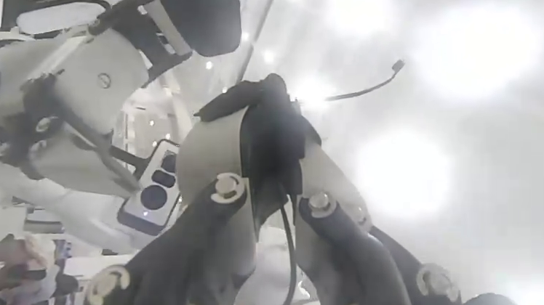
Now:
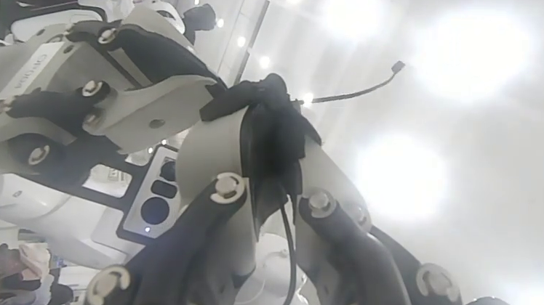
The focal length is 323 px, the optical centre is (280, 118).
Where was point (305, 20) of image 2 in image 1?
[310, 16]
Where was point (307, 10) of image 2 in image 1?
[312, 5]
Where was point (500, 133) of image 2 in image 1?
[505, 130]
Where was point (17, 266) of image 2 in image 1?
[23, 256]
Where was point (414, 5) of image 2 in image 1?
[420, 0]
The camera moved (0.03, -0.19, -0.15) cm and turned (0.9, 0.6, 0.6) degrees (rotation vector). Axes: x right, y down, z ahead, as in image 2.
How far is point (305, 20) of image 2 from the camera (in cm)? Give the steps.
Same point in image 1: (310, 16)
Lens distortion: small
Without the rotation = (310, 16) rotated by (-0.9, -0.6, -0.6) degrees = (305, 21)
Disparity in y = 21 − 20 = 1 px, too small to triangulate
Estimated depth ≈ 601.1 cm
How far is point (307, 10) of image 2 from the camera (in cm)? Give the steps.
Same point in image 1: (312, 5)
Lens distortion: small
Without the rotation = (312, 5) rotated by (-0.9, -0.6, -0.6) degrees = (307, 10)
Disparity in x = 307 − 307 = 0 px, too small to triangulate
Estimated depth ≈ 598.9 cm
